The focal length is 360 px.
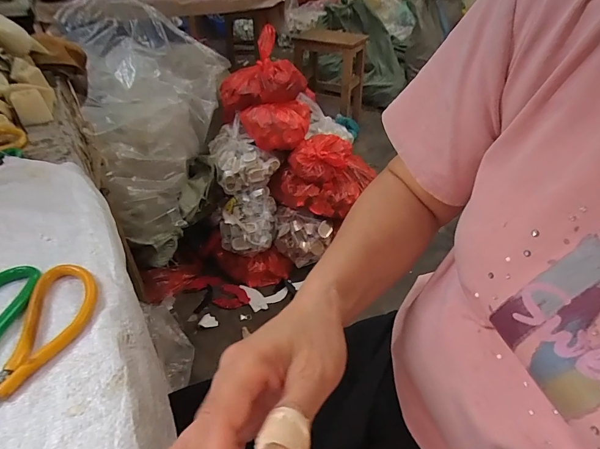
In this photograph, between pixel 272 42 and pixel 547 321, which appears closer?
pixel 547 321

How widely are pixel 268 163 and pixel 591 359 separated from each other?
1013 millimetres

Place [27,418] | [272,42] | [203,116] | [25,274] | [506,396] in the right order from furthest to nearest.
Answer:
[272,42], [203,116], [25,274], [27,418], [506,396]

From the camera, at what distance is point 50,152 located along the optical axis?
465 millimetres

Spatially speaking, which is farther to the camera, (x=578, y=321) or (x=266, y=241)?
(x=266, y=241)

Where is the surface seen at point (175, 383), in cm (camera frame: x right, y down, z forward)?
(-28.7, 36.8, 82.3)

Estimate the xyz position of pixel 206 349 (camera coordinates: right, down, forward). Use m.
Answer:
(-0.274, 0.365, 1.041)

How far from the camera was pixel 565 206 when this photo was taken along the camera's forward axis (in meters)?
0.179

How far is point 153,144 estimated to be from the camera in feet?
3.037

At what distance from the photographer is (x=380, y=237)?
286 millimetres

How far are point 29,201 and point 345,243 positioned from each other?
334 mm

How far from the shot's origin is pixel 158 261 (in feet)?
3.271

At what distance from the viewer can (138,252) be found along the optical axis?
38.11 inches

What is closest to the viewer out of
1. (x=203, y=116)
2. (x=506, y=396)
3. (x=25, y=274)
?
(x=506, y=396)

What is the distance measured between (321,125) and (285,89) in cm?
19.4

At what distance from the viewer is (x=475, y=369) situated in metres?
0.221

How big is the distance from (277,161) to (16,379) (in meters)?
0.976

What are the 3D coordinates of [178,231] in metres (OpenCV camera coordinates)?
(-0.344, 0.020, 1.012)

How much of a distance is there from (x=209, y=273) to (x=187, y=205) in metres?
0.295

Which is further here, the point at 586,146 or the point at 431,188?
the point at 431,188

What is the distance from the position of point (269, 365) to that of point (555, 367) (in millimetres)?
140

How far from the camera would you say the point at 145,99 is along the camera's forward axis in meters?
0.950

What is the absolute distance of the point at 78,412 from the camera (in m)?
0.232
